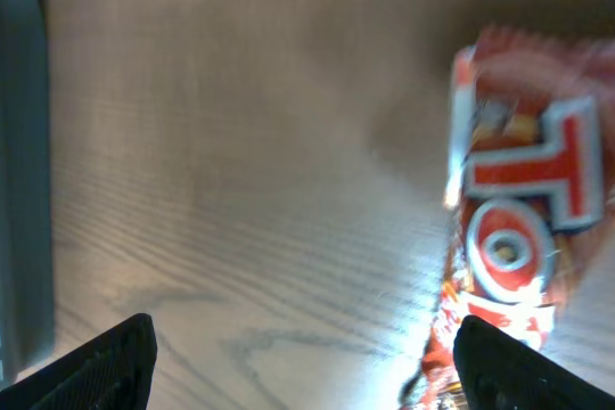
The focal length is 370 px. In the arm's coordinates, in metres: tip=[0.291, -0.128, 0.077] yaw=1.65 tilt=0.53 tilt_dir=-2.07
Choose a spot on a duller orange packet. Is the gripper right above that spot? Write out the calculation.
Duller orange packet: at (558, 100)
Where the gripper would land: (383, 247)
Offset right in the image: about 0.056 m
Offset up in the image: about 0.061 m
Image right, in the arm's axes = (cos(yaw), sin(yaw)) = (cos(1.65), sin(1.65)) = (-0.079, 0.997)
Image up, in the arm's axes = (-sin(yaw), cos(yaw)) = (-0.997, -0.079)
Move = offset right * image right + offset up * image up = 0.056 * (-0.079, 0.997) + 0.061 * (-0.997, -0.079) = (-0.065, 0.051) m
Target = tip + move = (0.291, -0.128) + (-0.065, 0.051) = (0.226, -0.077) m
Distance to move = sqrt((-0.065)^2 + 0.051^2) = 0.083 m
Lined up (within 0.02 m)? 0.083 >= 0.02, so no
